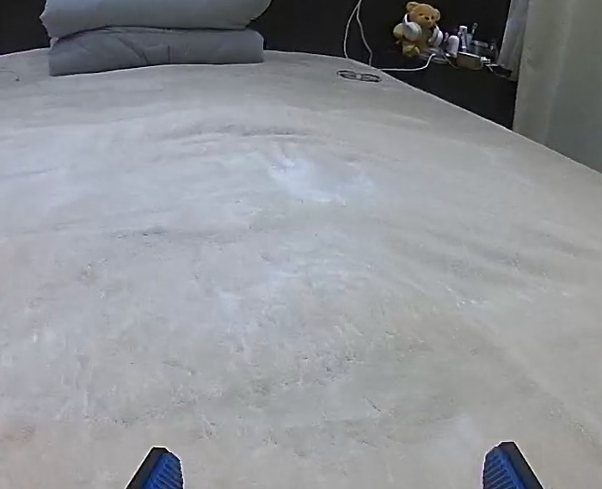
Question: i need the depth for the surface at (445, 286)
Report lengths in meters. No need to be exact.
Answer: 0.44 metres from the camera.

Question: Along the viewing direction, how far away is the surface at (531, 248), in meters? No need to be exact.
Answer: Around 0.56 metres.

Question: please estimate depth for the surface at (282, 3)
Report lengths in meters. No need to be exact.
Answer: 1.92 metres or so.

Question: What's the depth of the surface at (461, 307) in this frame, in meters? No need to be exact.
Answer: Close to 0.42 metres.

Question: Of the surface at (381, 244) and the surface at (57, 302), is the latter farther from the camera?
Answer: no

